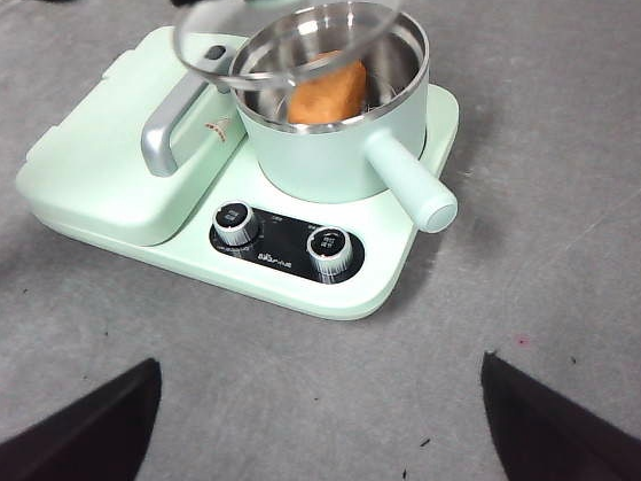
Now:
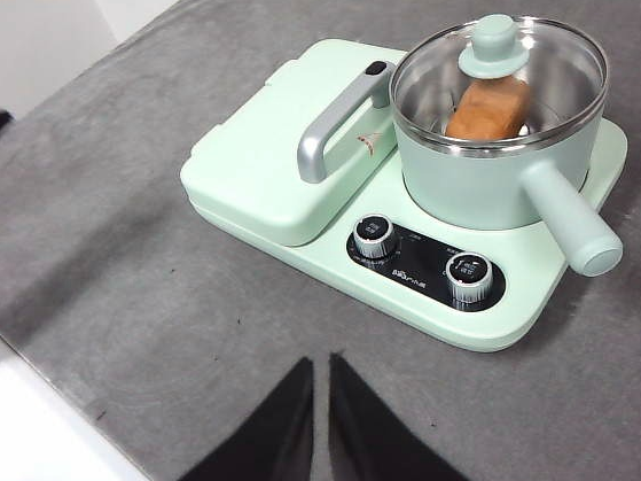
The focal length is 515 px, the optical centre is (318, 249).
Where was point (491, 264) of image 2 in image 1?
[348, 235]
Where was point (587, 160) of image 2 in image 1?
[424, 126]
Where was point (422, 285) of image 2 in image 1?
[288, 265]
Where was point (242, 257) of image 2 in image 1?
[103, 265]
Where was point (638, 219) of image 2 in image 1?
[476, 176]
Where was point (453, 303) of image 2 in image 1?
[319, 278]
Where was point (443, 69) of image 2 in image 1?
[278, 52]
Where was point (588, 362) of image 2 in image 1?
[448, 312]
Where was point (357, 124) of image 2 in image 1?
[203, 111]
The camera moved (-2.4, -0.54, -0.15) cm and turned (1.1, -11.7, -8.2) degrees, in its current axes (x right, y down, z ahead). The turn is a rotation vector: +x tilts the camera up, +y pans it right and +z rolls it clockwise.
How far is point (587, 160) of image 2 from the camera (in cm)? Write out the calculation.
In image 1: (424, 126)
Lens distortion: small
With the camera's turn undone = (424, 126) rotated by (-1.1, 11.7, 8.2) degrees = (556, 153)
Shift in x = 556 - 587 = -31 px
Pixels from centre = 556 - 318 = 238 px
Depth = (focal length · move right - pixels from centre · move ahead) / shift = (515 · (-2.4) - 238 · (-0.15)) / (-31) = (-1236 - (-35.7)) / (-31) = -1200.3 / (-31) = 38.7 cm
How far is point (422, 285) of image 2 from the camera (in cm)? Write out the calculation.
In image 1: (288, 265)
Lens distortion: small
With the camera's turn undone = (288, 265) rotated by (-1.1, 11.7, 8.2) degrees = (391, 278)
Shift in x = 391 - 422 = -31 px
Pixels from centre = 391 - 318 = 73 px
Depth = (focal length · move right - pixels from centre · move ahead) / shift = (515 · (-2.4) - 73 · (-0.15)) / (-31) = (-1236 - (-10.95)) / (-31) = -1225.05 / (-31) = 39.5 cm
